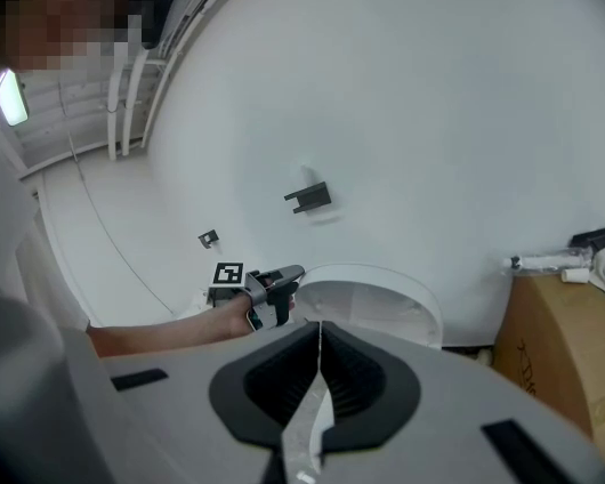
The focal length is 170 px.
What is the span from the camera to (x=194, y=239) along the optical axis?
5.804 ft

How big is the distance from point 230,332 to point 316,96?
79.9cm

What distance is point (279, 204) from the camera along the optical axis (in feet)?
2.958

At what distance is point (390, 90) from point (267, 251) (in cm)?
105.2

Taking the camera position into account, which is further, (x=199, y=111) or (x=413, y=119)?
(x=199, y=111)

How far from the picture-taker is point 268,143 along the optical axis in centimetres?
76.9

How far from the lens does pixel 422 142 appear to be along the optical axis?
440 millimetres

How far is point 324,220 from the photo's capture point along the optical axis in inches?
31.19

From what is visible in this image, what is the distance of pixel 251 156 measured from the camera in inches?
34.00

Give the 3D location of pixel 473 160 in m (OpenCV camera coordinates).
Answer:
(0.543, -0.264, 0.368)

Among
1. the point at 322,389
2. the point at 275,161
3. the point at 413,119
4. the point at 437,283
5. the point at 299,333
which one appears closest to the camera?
the point at 299,333

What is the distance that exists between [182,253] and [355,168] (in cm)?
253.4

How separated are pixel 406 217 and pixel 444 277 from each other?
1.042ft

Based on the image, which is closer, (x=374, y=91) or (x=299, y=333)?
(x=299, y=333)

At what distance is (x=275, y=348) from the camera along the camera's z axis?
7.5 centimetres

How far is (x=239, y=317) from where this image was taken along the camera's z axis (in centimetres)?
27.6

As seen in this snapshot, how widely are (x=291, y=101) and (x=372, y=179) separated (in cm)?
48.5

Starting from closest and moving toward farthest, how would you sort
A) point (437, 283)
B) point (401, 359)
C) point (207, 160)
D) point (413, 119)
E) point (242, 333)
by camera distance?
1. point (401, 359)
2. point (242, 333)
3. point (413, 119)
4. point (437, 283)
5. point (207, 160)

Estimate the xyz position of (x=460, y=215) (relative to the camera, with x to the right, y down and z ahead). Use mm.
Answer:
(554, -93, 461)

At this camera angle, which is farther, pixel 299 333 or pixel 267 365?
pixel 299 333

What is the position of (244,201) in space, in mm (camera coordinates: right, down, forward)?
(-361, -250, 1041)

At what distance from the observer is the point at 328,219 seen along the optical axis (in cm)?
78.0

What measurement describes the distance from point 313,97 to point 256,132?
13.83 inches
